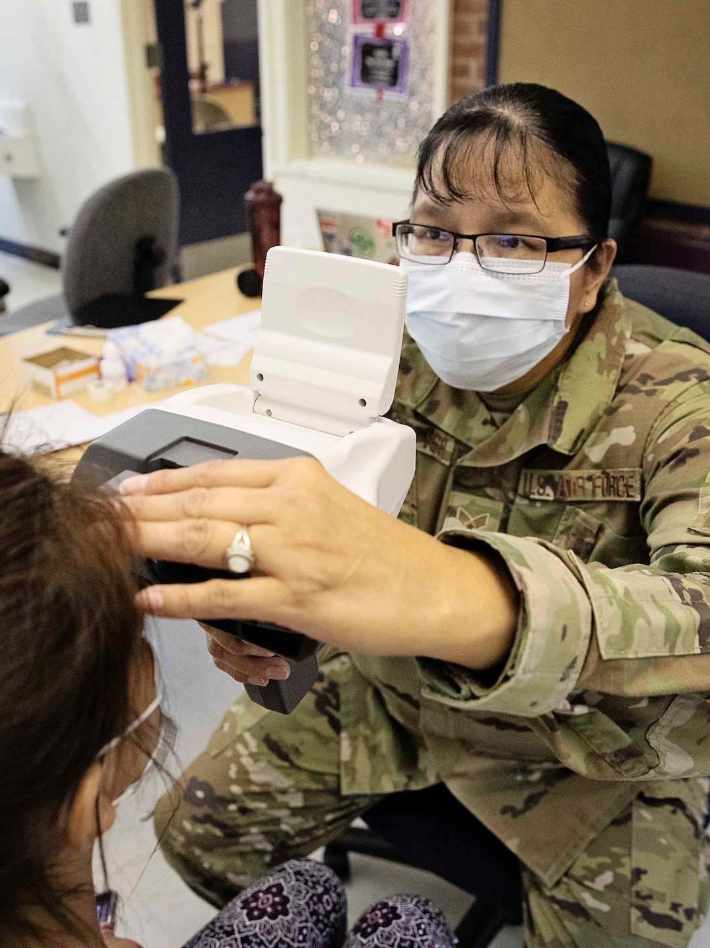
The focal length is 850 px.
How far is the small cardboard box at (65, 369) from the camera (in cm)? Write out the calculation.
Endpoints: (26, 378), (98, 357)
Actual span: about 14.9 cm
Span in pixels = sqrt((98 - 26)^2 + (378 - 357)^2) = 75 px
Distance from the camera = focal length * actual span / span in pixels = 850 * 14.9 / 75 = 168.9 cm
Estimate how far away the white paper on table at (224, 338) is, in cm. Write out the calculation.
Endpoints: (196, 335), (256, 335)
Actual span: about 13.6 cm
Span in pixels = 256 - 196 = 60 px
Distance from the camera = focal length * actual span / span in pixels = 850 * 13.6 / 60 = 192.7 cm
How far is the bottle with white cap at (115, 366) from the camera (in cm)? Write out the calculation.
Endpoints: (109, 341), (115, 391)
Actual span: about 10.2 cm
Span in pixels = sqrt((115 - 109)^2 + (391 - 341)^2) = 50 px
Distance from the camera = focal length * actual span / span in pixels = 850 * 10.2 / 50 = 173.4 cm
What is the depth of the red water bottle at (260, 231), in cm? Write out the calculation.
Endpoints: (264, 180), (254, 297)
Actual span: about 28.9 cm
Span in pixels = sqrt((264 - 254)^2 + (297 - 180)^2) = 117 px
Distance from the camera = focal length * actual span / span in pixels = 850 * 28.9 / 117 = 210.0 cm
